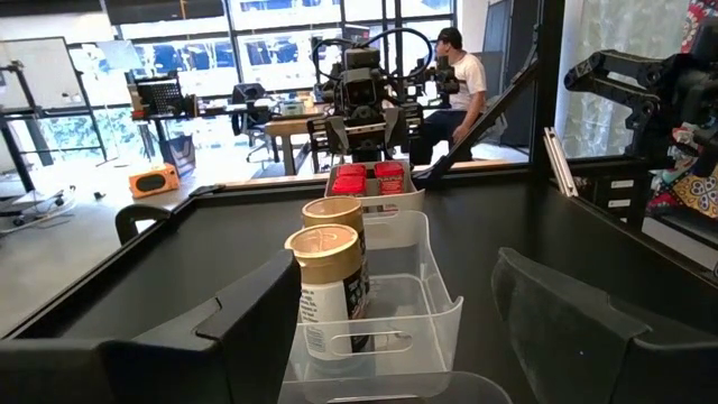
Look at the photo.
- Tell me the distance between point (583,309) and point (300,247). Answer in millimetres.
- 237 millimetres
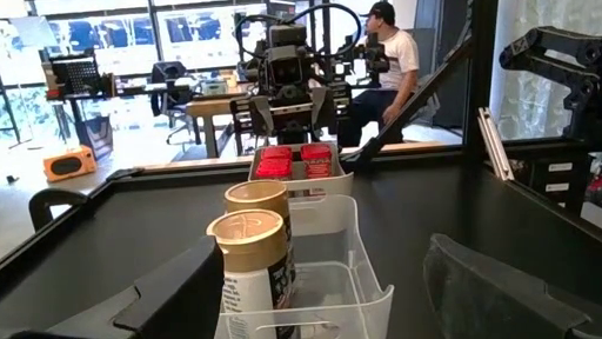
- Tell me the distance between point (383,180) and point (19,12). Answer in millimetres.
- 3796 millimetres
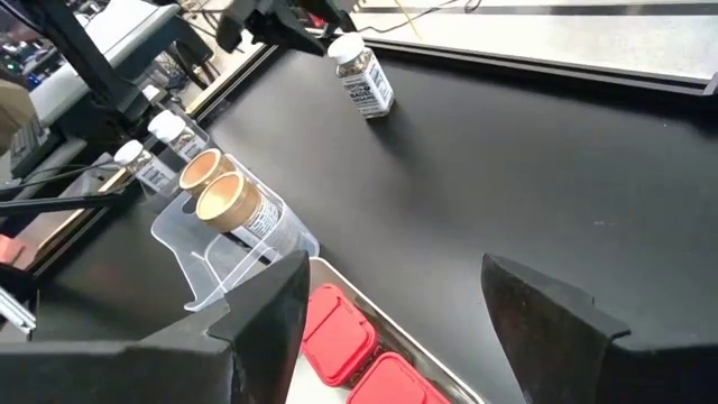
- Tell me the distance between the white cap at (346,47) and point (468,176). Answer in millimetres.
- 214 millimetres
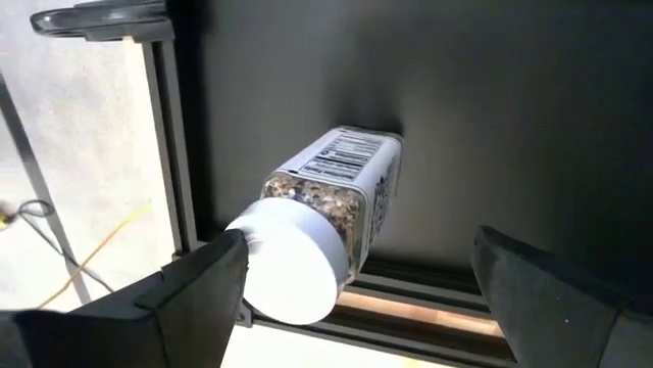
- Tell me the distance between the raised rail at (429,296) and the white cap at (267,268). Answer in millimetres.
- 169 millimetres
